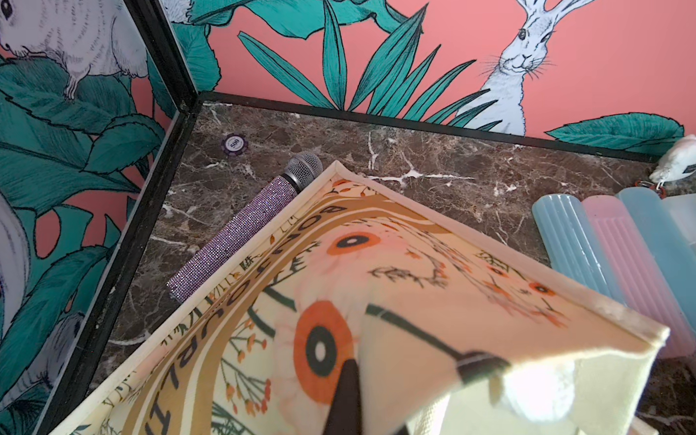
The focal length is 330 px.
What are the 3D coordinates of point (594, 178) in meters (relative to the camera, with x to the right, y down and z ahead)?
(0.423, -0.063, 0.540)

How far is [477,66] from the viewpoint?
48.4cm

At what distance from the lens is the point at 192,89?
1.869 feet

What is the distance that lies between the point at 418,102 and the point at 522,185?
0.710ft

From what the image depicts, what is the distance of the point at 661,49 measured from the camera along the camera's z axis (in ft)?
1.410

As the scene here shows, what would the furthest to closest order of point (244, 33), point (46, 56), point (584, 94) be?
point (584, 94)
point (244, 33)
point (46, 56)

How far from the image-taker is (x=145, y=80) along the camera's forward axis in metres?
0.495

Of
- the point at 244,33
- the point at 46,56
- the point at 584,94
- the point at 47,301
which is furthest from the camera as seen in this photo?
the point at 584,94

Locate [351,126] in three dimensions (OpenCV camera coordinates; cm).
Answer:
(0.6, -14.5, 54.9)

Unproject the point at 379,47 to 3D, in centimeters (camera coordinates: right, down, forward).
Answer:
(4.8, -23.8, 47.2)

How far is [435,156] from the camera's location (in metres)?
0.535

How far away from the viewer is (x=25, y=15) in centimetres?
30.5

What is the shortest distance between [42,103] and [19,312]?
19.7cm

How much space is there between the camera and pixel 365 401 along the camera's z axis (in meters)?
0.077

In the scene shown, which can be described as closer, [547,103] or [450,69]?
[450,69]

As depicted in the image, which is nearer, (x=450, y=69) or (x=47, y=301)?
(x=47, y=301)

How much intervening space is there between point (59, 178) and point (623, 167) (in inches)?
32.39

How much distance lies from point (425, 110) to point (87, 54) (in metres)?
0.476

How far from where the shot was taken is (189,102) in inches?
22.67

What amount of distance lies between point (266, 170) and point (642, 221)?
0.584m

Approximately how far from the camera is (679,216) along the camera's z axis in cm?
49.6

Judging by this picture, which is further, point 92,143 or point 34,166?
point 92,143

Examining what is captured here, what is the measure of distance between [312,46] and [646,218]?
22.58 inches
